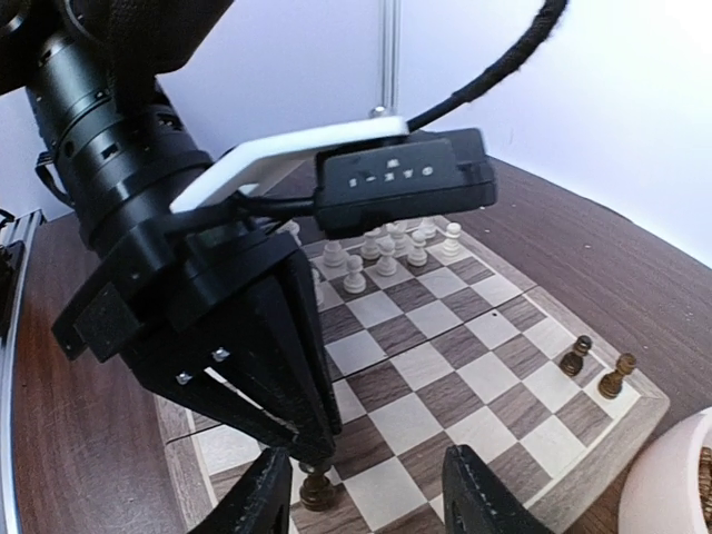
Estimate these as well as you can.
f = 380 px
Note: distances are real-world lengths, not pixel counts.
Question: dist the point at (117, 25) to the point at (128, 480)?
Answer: 231 millimeters

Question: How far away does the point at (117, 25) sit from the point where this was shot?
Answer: 79 millimeters

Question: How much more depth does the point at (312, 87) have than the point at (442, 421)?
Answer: 483 millimeters

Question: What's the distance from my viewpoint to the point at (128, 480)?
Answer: 172 millimeters

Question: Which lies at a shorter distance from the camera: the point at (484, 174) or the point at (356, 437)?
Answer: the point at (484, 174)

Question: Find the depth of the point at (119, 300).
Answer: 84 millimeters

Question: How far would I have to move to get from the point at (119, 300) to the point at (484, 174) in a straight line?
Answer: 102 millimeters

